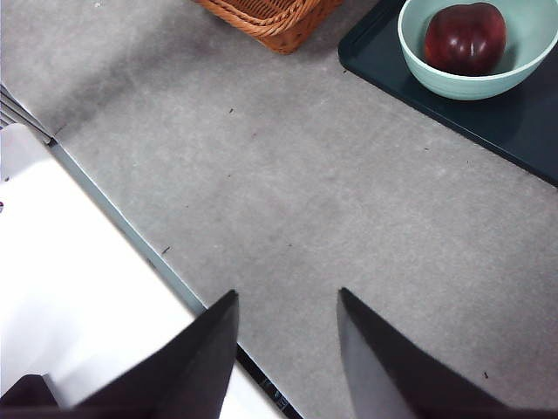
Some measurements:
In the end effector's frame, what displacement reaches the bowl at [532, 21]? Right: 199 millimeters, up: 98 millimeters, forward: 246 millimeters
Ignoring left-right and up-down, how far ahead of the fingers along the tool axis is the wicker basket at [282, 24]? ~284 millimeters
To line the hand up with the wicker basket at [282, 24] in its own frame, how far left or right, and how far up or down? Left: 4 millimeters, up: 98 millimeters
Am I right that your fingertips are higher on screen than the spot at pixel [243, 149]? No
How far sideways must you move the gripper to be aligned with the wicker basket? Left: 4 millimeters
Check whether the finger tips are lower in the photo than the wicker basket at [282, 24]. Yes
